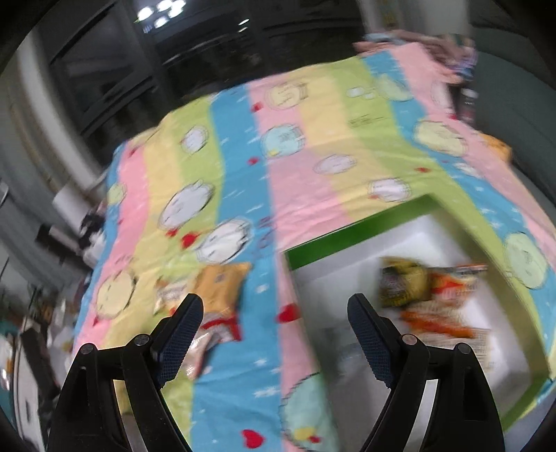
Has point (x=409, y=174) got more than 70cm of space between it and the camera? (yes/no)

No.

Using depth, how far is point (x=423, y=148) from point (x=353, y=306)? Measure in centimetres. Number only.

48.5

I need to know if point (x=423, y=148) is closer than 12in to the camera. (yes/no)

No.

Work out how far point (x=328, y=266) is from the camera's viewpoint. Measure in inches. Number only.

10.0

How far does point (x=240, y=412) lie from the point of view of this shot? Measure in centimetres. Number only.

17.6

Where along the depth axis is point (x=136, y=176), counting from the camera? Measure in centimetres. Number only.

54.7

